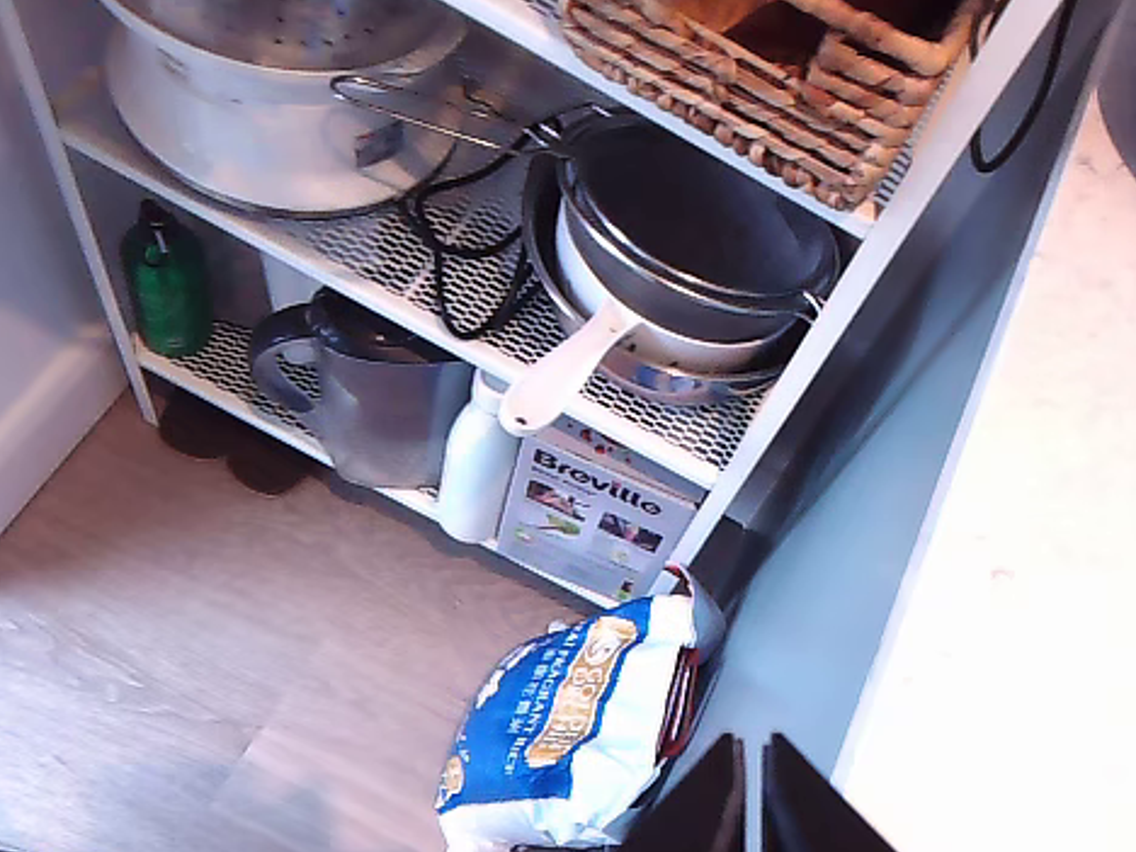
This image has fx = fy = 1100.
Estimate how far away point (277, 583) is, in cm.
123.0
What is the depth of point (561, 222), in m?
0.81
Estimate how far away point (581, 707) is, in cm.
103.9
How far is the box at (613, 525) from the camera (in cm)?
104.1
